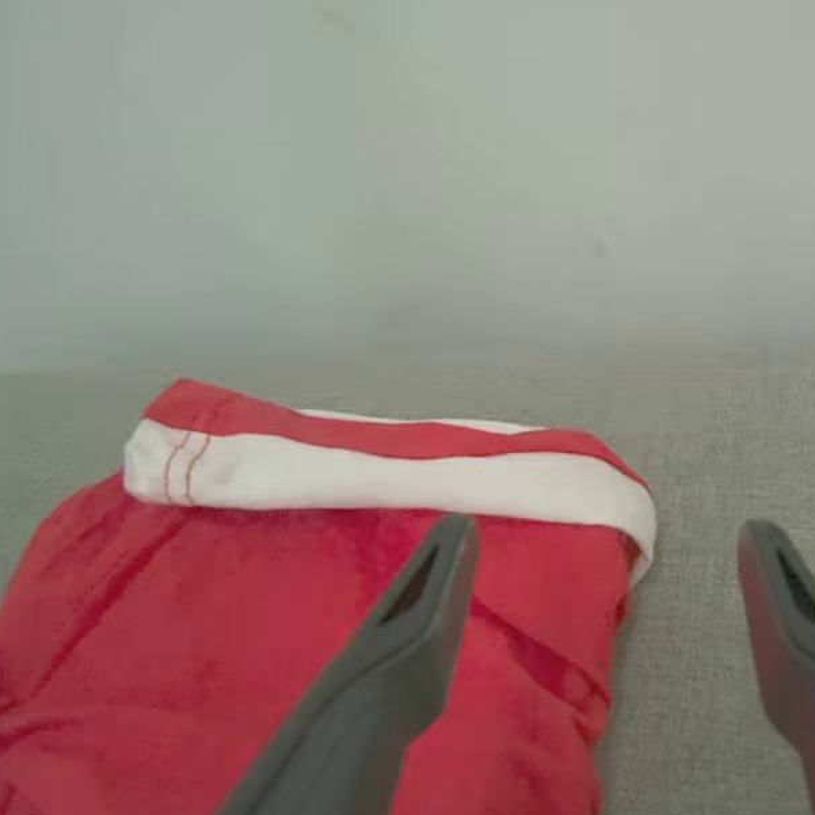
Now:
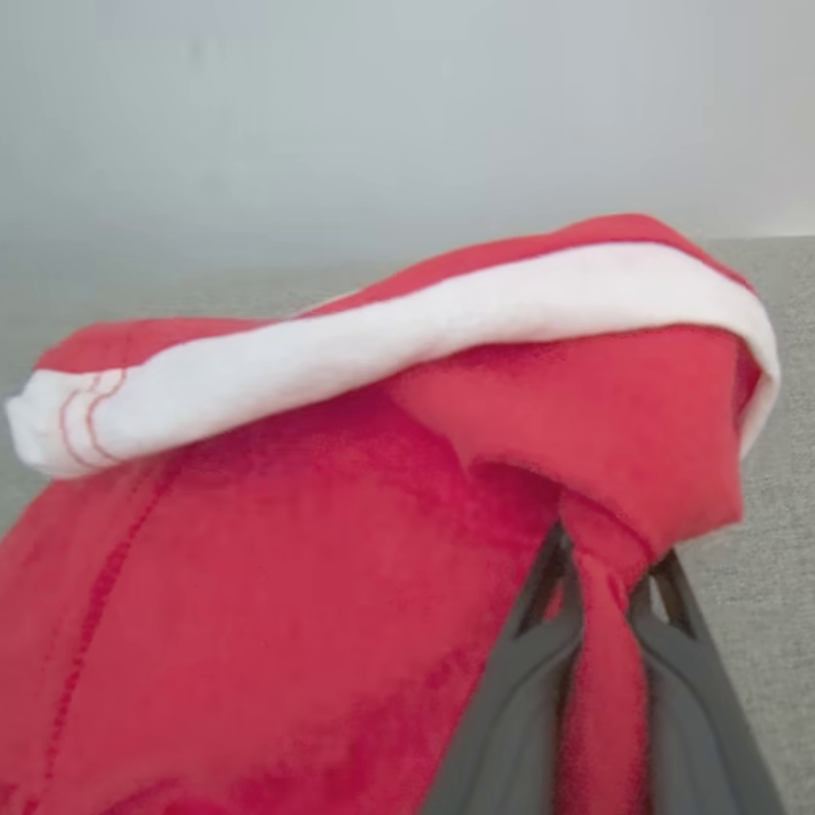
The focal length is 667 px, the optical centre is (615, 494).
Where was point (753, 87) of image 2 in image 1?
out of view
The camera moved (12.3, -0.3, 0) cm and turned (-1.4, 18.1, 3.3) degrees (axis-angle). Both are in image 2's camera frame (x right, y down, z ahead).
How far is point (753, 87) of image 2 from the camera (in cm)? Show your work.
Match in image 1: out of view, so can't triangulate
Depth ~ 42.6 cm
